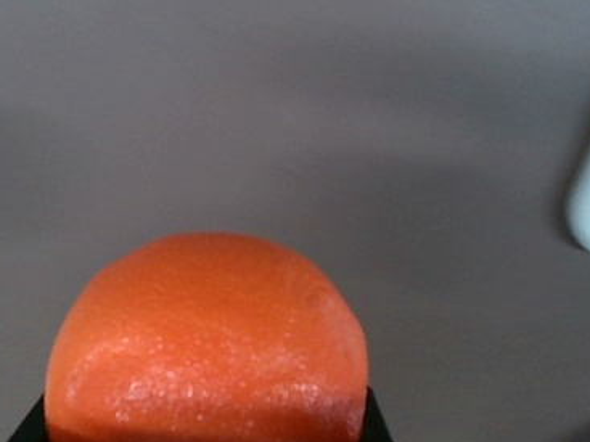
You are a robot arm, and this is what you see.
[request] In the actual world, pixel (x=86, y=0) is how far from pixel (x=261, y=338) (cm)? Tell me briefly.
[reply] Roughly 24.7 centimeters in a straight line.
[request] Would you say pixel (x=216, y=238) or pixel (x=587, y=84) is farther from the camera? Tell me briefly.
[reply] Looks like pixel (x=587, y=84).
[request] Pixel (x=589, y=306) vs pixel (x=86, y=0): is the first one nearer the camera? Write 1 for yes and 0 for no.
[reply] 0
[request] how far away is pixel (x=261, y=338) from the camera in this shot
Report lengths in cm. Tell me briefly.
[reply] Looks like 11.8 centimeters.
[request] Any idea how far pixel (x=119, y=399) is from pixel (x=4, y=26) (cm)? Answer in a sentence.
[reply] My estimate is 25.5 centimeters.
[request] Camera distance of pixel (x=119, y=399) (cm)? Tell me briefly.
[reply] Close to 11.5 centimeters.
